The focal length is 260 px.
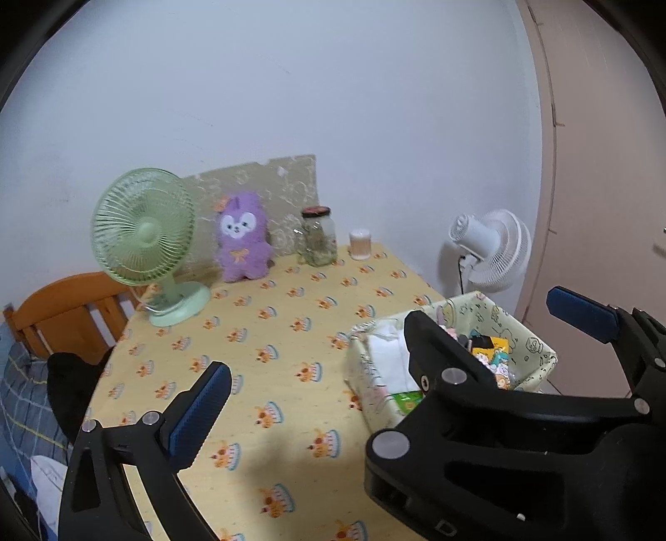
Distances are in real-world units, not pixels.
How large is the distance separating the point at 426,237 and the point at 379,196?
242 millimetres

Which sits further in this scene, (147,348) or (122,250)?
(147,348)

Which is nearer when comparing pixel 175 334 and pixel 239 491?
pixel 239 491

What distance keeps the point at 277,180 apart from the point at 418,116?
0.48m

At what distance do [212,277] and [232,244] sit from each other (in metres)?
0.13

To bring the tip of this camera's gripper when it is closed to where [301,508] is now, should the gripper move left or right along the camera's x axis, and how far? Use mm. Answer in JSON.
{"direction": "left", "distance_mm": 33}

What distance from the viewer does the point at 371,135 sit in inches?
25.02

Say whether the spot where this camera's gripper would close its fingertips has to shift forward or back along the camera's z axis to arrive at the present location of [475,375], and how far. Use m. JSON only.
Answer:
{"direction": "back", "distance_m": 0.069}

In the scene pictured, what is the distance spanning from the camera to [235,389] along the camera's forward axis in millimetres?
326

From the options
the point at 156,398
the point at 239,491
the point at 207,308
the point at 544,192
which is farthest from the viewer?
the point at 544,192

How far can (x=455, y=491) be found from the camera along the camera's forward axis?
0.114 ft

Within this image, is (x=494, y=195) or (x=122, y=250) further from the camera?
(x=494, y=195)

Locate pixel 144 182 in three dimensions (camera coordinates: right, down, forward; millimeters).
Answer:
(-326, -185, 318)

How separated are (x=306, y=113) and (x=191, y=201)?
0.39 metres

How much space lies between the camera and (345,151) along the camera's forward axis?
2.105 feet

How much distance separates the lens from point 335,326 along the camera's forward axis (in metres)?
0.44

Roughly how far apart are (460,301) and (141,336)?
0.60 meters

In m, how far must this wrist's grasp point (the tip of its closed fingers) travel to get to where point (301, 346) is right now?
0.28

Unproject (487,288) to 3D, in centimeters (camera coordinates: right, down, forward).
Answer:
(48.8, -1.0, 72.4)

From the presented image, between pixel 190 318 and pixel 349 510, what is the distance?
18.58 inches

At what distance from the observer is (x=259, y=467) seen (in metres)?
0.23

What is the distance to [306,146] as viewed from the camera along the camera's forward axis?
0.61 metres

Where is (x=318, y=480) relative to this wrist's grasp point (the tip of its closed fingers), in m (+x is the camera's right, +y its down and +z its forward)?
(-0.018, 0.161, 0.082)

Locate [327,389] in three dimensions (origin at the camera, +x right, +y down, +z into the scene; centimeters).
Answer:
(-1.1, 13.1, 32.3)

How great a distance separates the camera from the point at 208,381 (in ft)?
0.30

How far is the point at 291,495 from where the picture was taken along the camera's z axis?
0.20m

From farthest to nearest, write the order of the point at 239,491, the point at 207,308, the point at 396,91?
the point at 396,91, the point at 207,308, the point at 239,491
